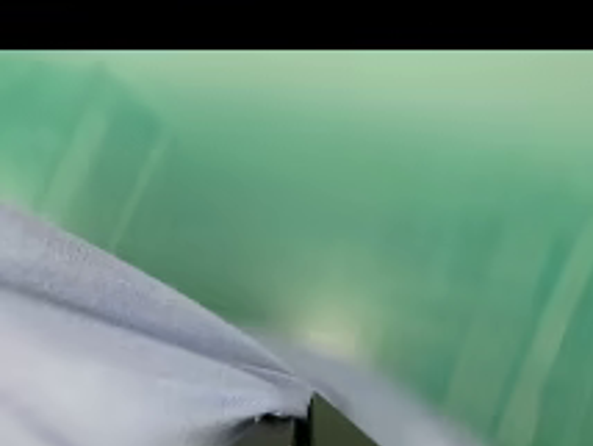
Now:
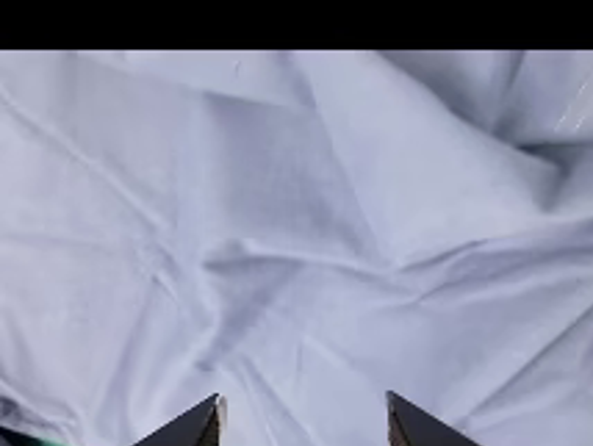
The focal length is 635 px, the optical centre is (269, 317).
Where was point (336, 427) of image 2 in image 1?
out of view
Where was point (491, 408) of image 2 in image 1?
out of view
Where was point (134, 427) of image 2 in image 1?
out of view
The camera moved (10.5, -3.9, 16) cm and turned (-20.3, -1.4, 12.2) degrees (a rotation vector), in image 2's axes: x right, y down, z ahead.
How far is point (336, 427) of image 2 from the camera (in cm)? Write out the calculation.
Match in image 1: out of view, so can't triangulate
Depth by eye: about 34.7 cm
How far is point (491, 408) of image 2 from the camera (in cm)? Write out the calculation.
Match in image 1: out of view, so can't triangulate
Depth by eye: about 31.5 cm
